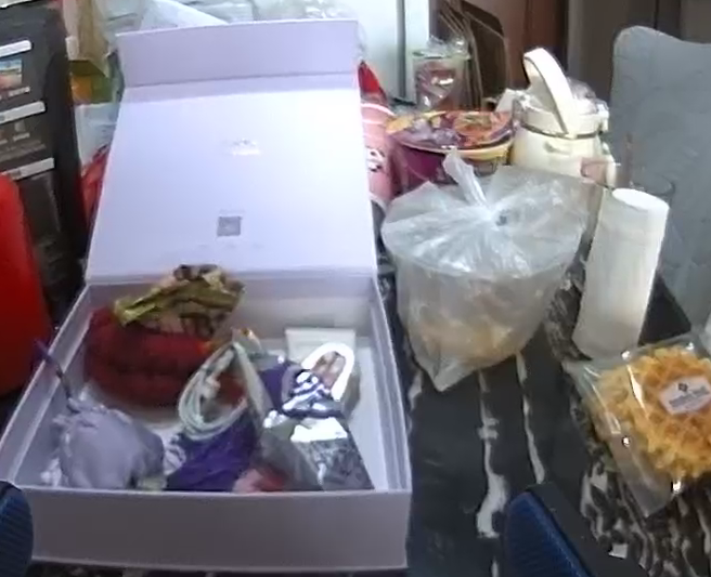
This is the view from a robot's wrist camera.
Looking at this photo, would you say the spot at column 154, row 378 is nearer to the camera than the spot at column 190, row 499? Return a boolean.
False
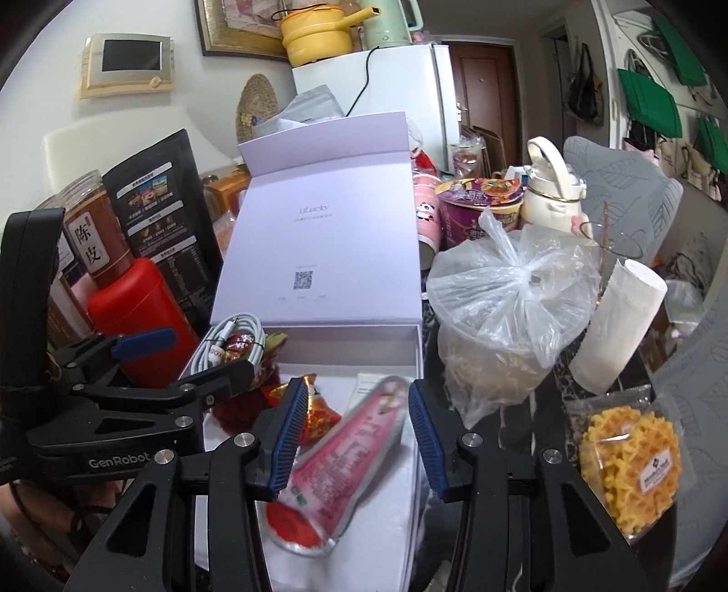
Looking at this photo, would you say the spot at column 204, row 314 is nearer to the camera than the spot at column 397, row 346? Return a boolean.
False
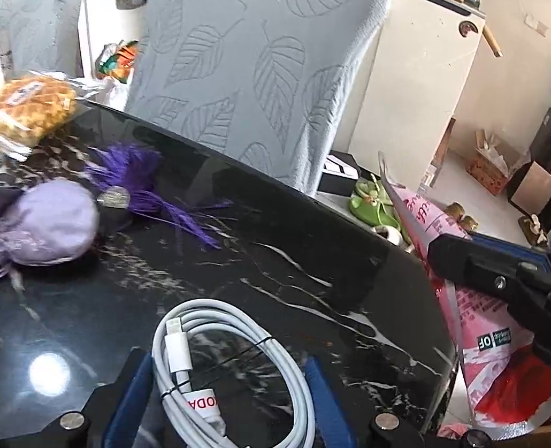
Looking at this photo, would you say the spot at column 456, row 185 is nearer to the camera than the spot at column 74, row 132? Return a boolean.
False
